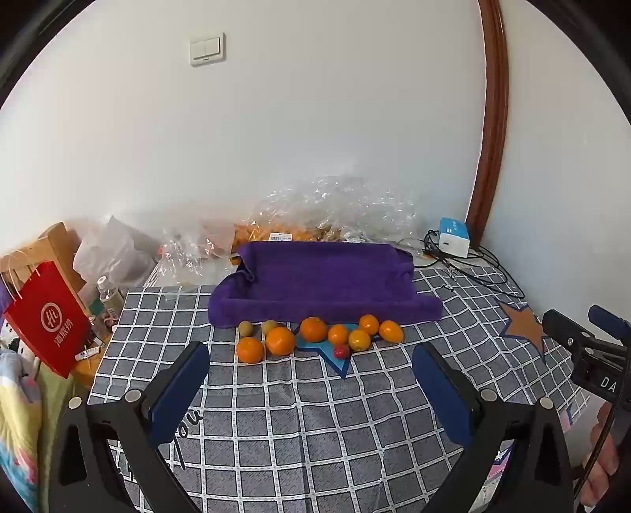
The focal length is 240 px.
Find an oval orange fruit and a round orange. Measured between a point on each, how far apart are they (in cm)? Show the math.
Oval orange fruit: pixel (314, 330), depth ≈ 35.1 cm
Round orange: pixel (279, 339), depth ≈ 32.8 cm
Gap in the image plane ≈ 5.0 cm
Depth gap = 35.1 - 32.8 = 2.3 cm
Total distance = √(gap in the image plane² + depth gap²) = √(5.0² + 2.3²) = 5.5 cm
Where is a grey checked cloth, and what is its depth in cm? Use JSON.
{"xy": [279, 435], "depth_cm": 23.7}
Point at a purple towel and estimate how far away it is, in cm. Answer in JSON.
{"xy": [288, 282], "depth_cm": 47.6}
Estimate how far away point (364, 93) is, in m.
0.486
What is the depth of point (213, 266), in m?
0.479
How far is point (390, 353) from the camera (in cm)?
34.4
